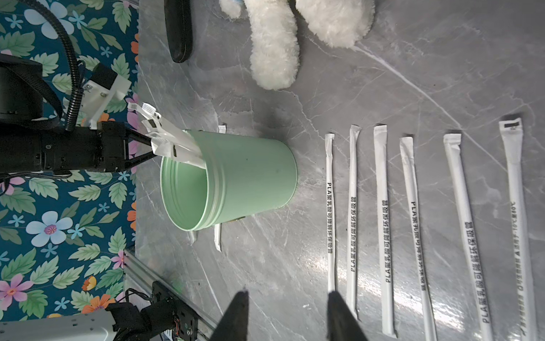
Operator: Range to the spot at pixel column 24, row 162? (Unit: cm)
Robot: 28.9 centimeters.
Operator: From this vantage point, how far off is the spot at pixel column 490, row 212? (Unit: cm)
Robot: 22.5 centimeters.
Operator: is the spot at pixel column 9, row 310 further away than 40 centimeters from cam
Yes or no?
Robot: Yes.
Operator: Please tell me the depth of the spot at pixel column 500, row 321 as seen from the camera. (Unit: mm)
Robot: 222 millimeters.
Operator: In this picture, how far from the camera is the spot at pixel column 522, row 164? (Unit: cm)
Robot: 20.9 centimeters.
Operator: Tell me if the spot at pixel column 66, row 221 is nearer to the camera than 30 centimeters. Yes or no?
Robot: No.
